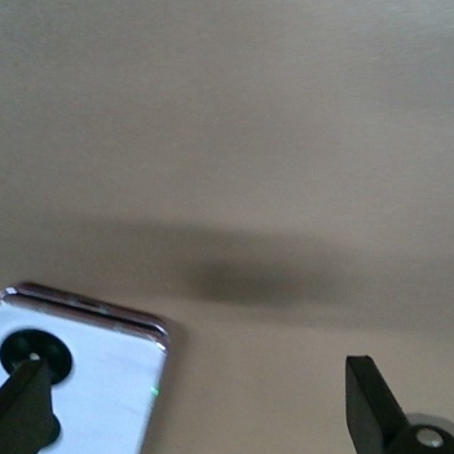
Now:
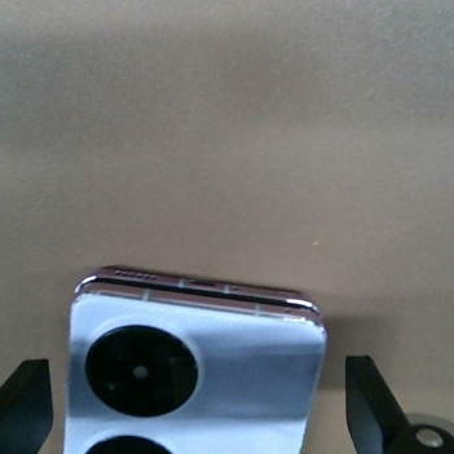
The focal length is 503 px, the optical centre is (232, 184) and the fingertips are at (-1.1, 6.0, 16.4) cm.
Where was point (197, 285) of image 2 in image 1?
[82, 304]
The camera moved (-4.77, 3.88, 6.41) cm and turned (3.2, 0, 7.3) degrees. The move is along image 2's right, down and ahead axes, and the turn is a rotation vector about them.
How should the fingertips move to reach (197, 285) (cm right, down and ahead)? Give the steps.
Match in image 1: (82, 304)
Lens distortion: small
Corrected for the turn = (82, 304) rotated by (-3.2, 0, -7.3) degrees = (98, 353)
Parallax in x = 98 - 197 = -99 px
Pixels from centre = 98 - 232 = -134 px
Depth = (focal length * move right - pixels from centre * move ahead) / parallax = (503 * (-4.77) - (-134) * 6.41) / (-99) = (-2399.31 - (-858.94)) / (-99) = -1540.37 / (-99) = 15.6 cm
Right of the camera = (x - centre x) * depth / focal length = (197 - 232) * 15.6 / 503 = -1.1 cm
Down from the camera = (y - centre y) * depth / focal length = (285 - 184) * 15.6 / 503 = 3.1 cm
From the fingertips = (right, down, depth) - fingertips = (-1.1, 3.1, 15.6) - (-1.1, 6.0, 16.4) = (0.0, -2.9, -0.8) cm
Between the fingers? no
